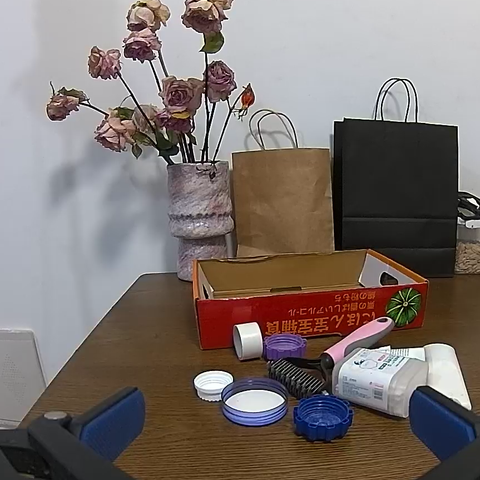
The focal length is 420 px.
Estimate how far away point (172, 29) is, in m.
0.777
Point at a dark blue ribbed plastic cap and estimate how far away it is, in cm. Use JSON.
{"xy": [322, 417], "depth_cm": 36.8}
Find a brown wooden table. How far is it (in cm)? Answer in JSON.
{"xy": [391, 473], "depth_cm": 30.8}
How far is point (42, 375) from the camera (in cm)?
100.2
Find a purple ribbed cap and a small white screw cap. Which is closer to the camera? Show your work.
Purple ribbed cap: at (285, 346), depth ≈ 49.9 cm
Small white screw cap: at (213, 384), depth ≈ 42.2 cm
Comparison: 42.2 < 49.9
Answer: small white screw cap
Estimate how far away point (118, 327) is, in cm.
61.1
